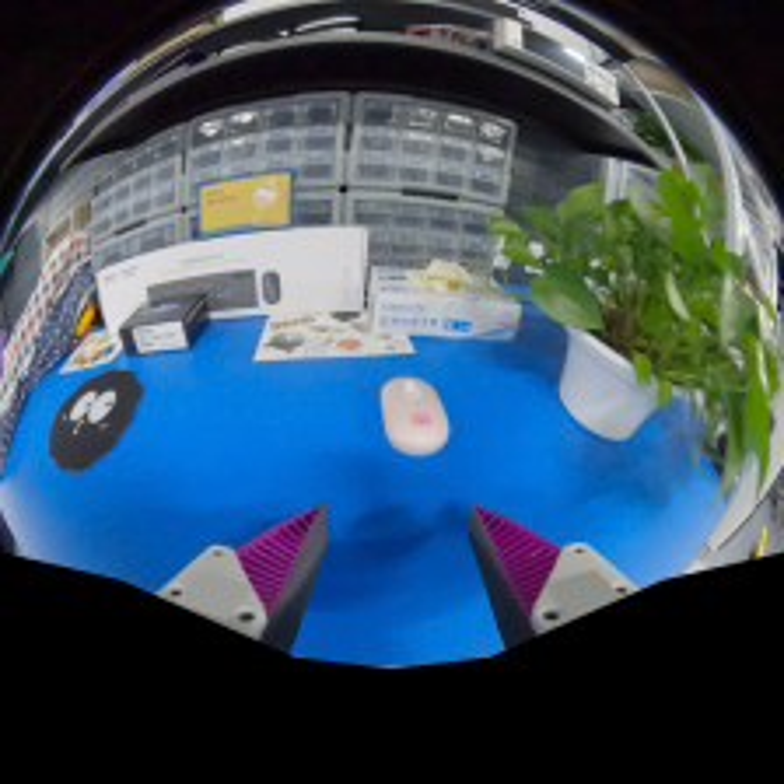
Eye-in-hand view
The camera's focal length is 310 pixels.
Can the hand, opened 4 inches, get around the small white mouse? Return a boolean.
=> True
